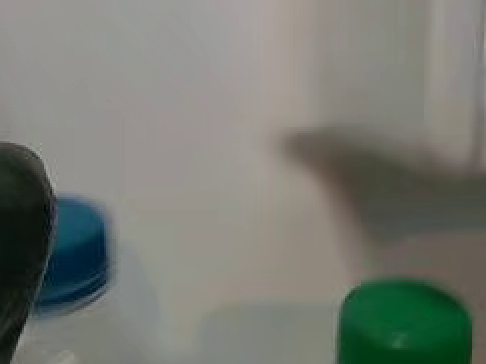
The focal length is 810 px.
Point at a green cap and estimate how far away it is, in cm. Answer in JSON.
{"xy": [403, 353], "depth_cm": 17.6}
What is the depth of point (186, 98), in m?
0.203
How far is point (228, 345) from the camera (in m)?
0.224
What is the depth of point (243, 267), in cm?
22.1
